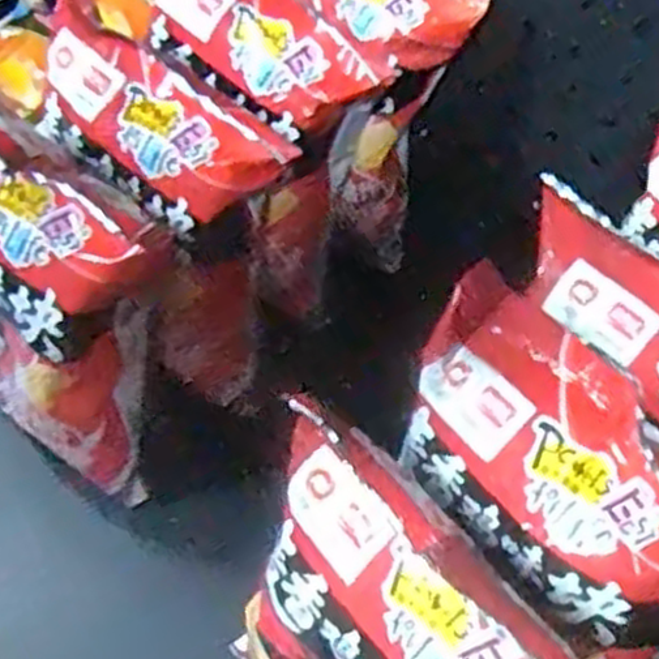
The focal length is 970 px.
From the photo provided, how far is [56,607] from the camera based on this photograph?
1.637 ft

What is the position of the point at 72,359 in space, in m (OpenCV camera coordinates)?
(-0.097, 0.011, 0.368)

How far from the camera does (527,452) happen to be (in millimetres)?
301

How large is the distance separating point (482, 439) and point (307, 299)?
0.192 metres

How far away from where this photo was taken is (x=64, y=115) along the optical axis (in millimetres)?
406

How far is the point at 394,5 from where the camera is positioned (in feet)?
1.416

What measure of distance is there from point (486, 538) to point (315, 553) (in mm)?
58

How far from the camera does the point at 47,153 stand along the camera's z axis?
1.234ft

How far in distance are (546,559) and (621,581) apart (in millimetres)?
25

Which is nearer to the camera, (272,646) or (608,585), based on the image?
(608,585)

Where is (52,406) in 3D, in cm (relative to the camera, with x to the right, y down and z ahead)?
(-10.8, 3.0, 38.3)

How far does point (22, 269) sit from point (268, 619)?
15.2cm

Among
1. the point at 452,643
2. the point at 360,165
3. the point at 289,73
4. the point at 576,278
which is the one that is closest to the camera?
the point at 452,643

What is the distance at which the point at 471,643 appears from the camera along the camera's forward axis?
10.39 inches

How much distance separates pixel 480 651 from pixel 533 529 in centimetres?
4.8

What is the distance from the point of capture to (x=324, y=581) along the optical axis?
0.295m

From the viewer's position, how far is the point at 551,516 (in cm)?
29.6

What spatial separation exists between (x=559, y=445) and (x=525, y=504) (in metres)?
0.021

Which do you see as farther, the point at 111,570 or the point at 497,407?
the point at 111,570

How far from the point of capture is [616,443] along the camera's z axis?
29.6 centimetres

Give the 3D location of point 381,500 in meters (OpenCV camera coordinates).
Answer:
(0.016, 0.051, 0.286)

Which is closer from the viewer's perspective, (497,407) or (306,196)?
(497,407)

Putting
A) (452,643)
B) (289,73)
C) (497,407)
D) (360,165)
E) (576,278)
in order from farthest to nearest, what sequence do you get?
(360,165) > (289,73) > (576,278) > (497,407) > (452,643)
